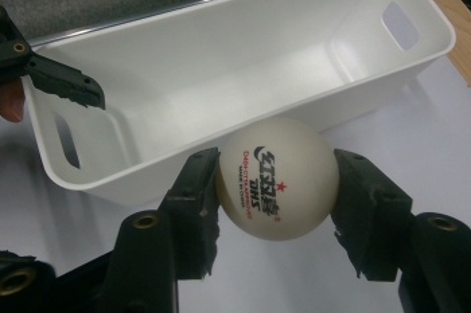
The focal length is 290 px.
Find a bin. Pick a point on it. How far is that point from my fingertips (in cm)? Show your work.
Where the fingertips would meet: pixel (268, 173), depth ≈ 11.2 cm
Bin: pixel (244, 70), depth ≈ 28.7 cm
Ahead = object depth − fingertip depth = 28.7 − 11.2 = 17.5 cm
Right of the fingertips ≈ -1.0 cm
Down from the fingertips ≈ -9.1 cm
Total distance = √(ahead² + right² + down²) = √(17.5² + (-1.0)² + (-9.1)²) = 19.7 cm
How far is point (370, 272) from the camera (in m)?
0.08
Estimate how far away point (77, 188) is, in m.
0.15
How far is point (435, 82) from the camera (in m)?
0.30
